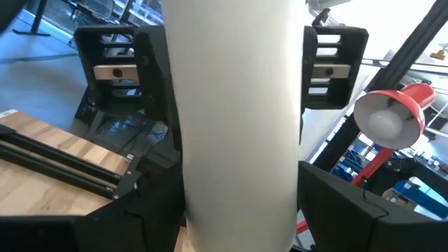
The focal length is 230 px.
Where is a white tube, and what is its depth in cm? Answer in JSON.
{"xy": [235, 38], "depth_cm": 6.4}
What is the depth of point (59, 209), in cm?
43.6
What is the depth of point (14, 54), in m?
2.523
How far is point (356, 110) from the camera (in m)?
0.464
